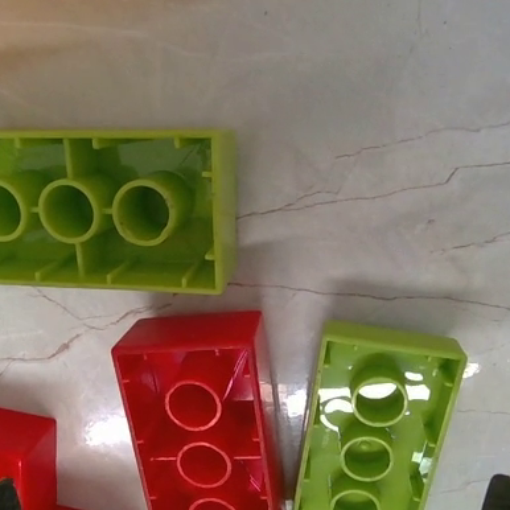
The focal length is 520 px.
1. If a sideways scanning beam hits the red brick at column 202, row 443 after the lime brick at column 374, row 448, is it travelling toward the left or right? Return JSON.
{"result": "left"}
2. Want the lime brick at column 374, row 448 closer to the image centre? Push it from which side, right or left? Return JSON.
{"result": "right"}
